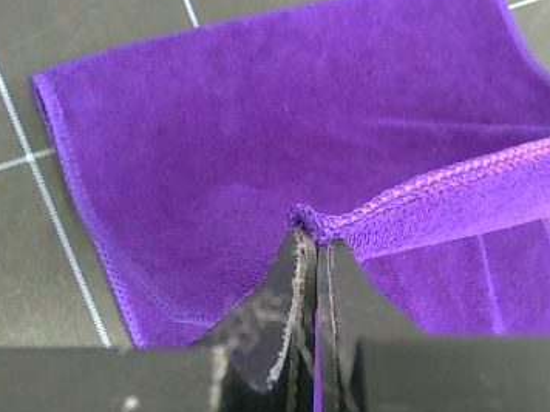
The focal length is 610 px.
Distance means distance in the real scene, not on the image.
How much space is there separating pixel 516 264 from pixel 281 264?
32.5 centimetres

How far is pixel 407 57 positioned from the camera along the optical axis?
0.39 meters

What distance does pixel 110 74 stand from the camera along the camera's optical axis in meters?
0.32

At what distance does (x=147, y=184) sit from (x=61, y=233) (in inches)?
1.88

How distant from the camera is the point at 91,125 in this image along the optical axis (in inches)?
12.27

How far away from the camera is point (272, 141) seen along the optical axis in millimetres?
347

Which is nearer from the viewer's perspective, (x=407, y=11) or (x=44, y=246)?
(x=44, y=246)

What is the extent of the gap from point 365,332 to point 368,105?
0.30m

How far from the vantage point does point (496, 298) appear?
0.39 meters

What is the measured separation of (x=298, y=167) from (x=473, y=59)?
15.9 cm

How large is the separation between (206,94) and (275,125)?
4.3cm

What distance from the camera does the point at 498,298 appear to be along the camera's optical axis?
1.284ft

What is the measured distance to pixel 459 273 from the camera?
37.9 cm

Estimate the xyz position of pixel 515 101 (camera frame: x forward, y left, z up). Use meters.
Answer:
(0.419, -0.173, 0.075)

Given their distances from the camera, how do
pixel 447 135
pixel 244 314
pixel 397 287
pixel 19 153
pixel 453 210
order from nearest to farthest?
pixel 244 314 < pixel 453 210 < pixel 19 153 < pixel 397 287 < pixel 447 135

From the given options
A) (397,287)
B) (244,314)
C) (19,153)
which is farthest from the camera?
(397,287)

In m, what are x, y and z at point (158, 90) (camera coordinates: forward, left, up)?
(0.326, 0.061, 0.062)

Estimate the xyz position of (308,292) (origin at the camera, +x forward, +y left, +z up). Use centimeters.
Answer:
(10.6, -0.6, -1.5)

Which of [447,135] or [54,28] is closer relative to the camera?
[54,28]

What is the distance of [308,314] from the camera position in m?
0.10

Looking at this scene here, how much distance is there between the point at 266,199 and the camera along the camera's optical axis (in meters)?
0.34

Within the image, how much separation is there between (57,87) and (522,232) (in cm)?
30.4

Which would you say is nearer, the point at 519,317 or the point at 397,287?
the point at 397,287
